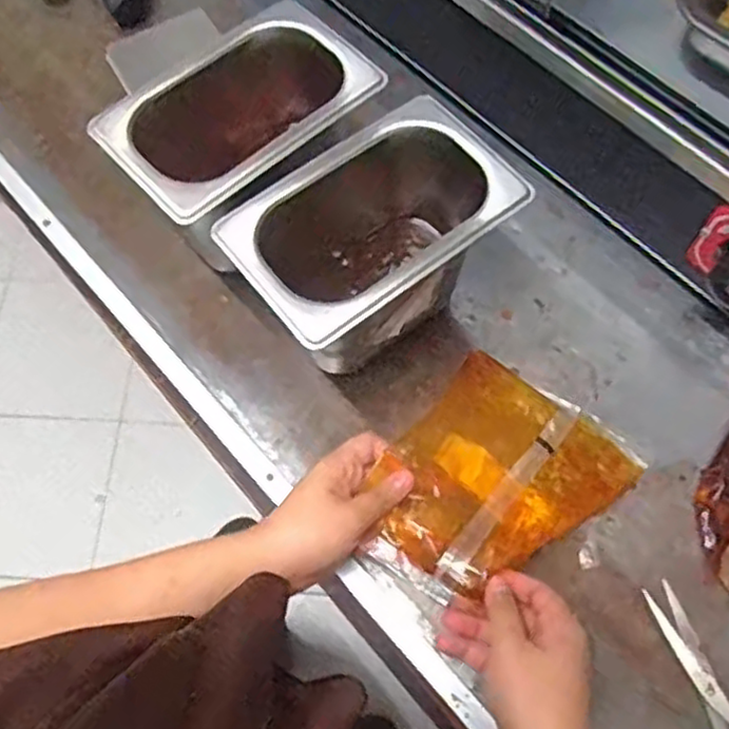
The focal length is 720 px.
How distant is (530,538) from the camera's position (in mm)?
464

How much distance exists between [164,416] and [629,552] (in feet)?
3.746

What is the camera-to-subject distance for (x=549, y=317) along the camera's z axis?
58.4 cm

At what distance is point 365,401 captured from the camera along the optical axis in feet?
1.816

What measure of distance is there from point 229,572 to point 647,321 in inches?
14.85

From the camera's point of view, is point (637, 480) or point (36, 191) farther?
point (36, 191)

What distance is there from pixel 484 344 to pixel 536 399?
0.068 metres

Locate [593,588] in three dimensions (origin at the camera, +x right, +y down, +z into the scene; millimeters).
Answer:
(156, 153, 494)

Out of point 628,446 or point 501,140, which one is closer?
point 628,446

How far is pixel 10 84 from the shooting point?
710mm

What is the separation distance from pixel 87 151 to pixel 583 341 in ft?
1.486

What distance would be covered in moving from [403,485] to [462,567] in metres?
0.062

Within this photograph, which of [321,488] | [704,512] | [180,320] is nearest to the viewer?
[321,488]

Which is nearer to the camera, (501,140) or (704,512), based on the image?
(704,512)

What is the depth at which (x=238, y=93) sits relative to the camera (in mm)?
524

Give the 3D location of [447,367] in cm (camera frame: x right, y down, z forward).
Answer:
(6.4, 0.2, 55.7)

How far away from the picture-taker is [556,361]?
567 millimetres

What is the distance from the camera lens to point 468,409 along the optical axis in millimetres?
519

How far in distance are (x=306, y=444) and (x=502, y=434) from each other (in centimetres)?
14.6

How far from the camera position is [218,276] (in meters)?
0.588

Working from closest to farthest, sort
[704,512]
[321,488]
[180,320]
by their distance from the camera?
[321,488], [704,512], [180,320]

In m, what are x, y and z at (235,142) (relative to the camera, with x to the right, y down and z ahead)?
(-0.095, -0.164, 0.535)

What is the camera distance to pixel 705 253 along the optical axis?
0.516 m
